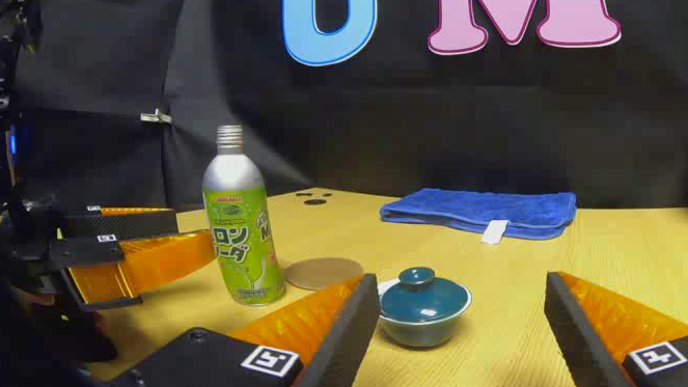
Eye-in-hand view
does the bottle near (240, 221) sit further than 48 centimetres away from the lens Answer: no
Measure the folded blue towel near (480, 212) to the coaster near (325, 271), straight line. Use cm. Digits only. Answer: 30.7
Checking: how far is the teal teacup near (424, 309) from my camera right now? Use cm. Digits only. Answer: 22.0
Between the coaster near (325, 271) and the folded blue towel near (480, 212), which is further from where the shot was taken? Answer: folded blue towel
Compare point (441, 142) with point (589, 139): which one is closer to the camera? Answer: point (589, 139)
Could you estimate how far point (515, 307) is from the camera? Use cm. Digits only. Answer: 27.1
Of the two, point (495, 126) and point (659, 8), which one is farther back? Answer: point (495, 126)
